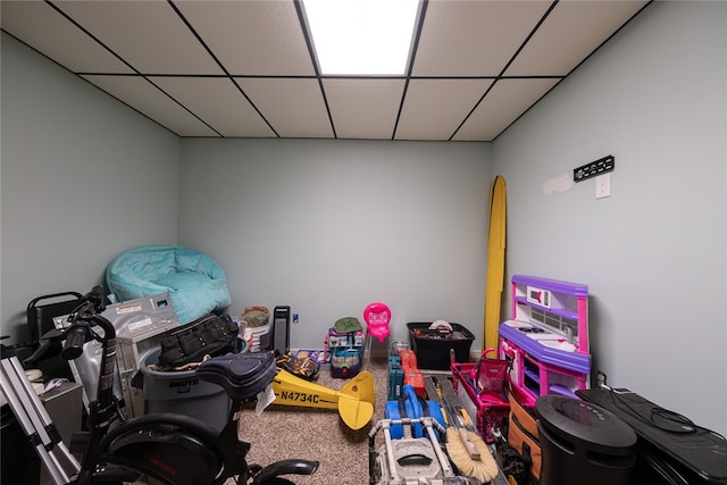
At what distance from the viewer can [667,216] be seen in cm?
106

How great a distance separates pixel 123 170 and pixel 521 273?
3661 mm

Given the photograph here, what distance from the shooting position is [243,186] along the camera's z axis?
106 inches

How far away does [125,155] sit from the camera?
2.07 m

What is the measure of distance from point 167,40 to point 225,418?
2.35m

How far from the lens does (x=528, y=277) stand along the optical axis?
5.73ft

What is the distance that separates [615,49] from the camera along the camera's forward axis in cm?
129

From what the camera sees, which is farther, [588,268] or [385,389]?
[385,389]

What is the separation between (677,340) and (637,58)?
1369 millimetres

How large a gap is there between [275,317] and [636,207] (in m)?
2.89

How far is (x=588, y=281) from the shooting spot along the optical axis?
1.44 metres

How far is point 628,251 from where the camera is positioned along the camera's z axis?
1.22 meters

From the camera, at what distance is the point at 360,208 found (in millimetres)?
2678

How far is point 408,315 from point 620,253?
184 centimetres

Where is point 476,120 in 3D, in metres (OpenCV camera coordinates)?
(1.08, -1.16, 2.23)

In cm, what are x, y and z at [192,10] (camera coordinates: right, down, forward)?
(-87, -118, 120)

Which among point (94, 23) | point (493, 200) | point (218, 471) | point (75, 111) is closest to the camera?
point (218, 471)

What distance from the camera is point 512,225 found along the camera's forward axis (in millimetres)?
2270

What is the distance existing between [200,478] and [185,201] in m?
2.66

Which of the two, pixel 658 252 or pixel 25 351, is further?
pixel 25 351

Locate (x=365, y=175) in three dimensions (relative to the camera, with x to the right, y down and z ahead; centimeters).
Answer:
(2, -76, 267)

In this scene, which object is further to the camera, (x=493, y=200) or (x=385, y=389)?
(x=493, y=200)

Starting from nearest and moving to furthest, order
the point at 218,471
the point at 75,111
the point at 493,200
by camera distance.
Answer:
1. the point at 218,471
2. the point at 75,111
3. the point at 493,200
